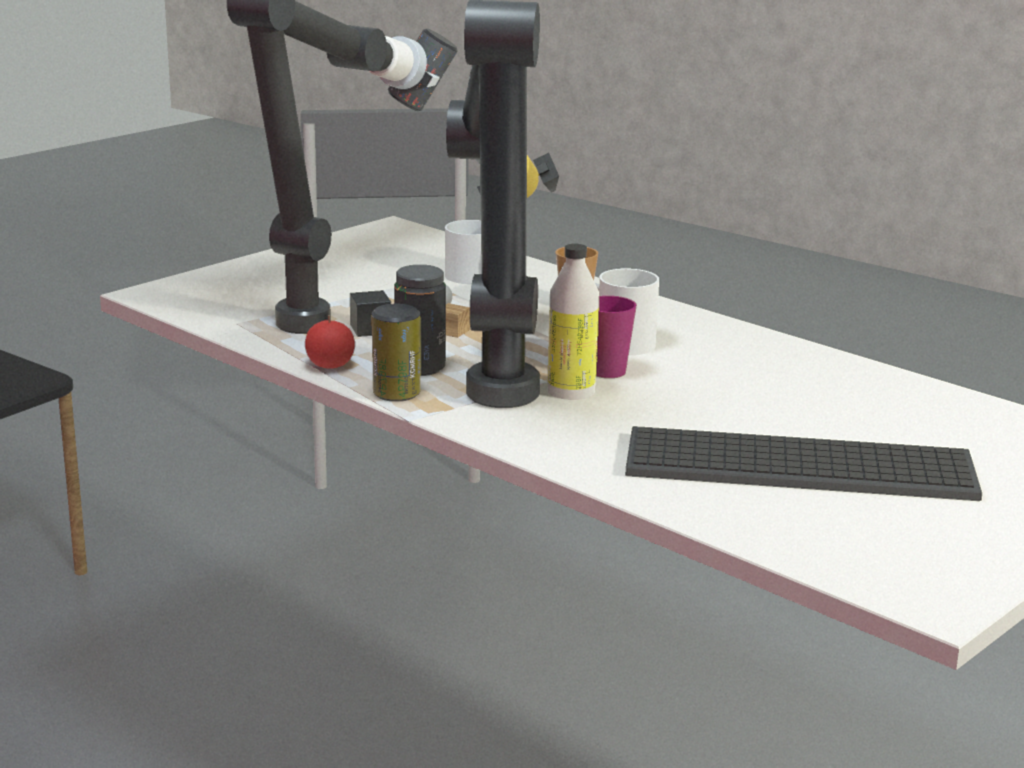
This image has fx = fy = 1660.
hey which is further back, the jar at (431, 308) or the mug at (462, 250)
mug
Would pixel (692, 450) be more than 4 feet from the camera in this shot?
yes
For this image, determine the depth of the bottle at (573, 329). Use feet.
7.4
